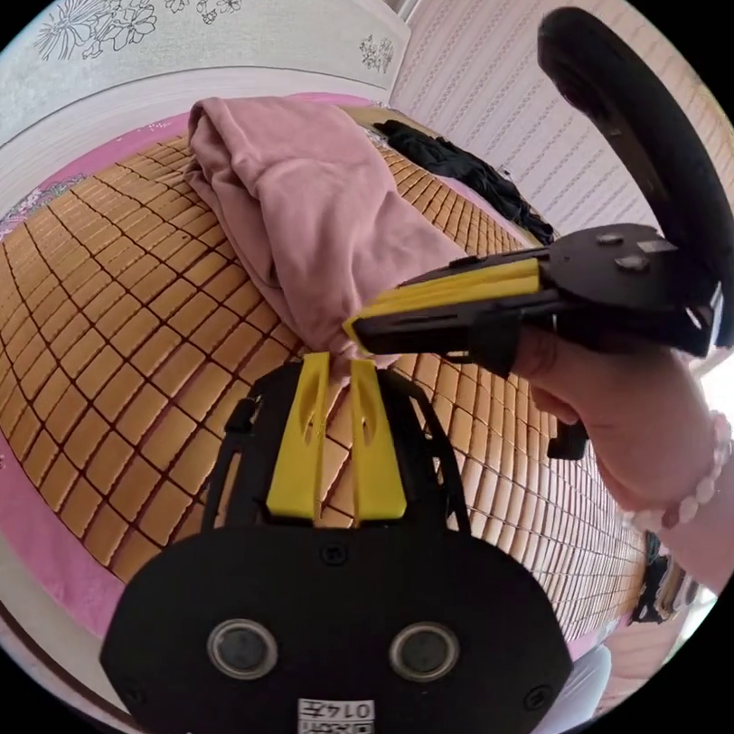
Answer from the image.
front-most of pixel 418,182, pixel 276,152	Pixel 276,152
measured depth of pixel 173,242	18.7 centimetres
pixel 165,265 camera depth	17.7 centimetres
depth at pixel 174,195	20.6 centimetres
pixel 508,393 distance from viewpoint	29.7 centimetres
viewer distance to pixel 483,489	22.2 centimetres
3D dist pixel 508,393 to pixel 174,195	48.3 centimetres
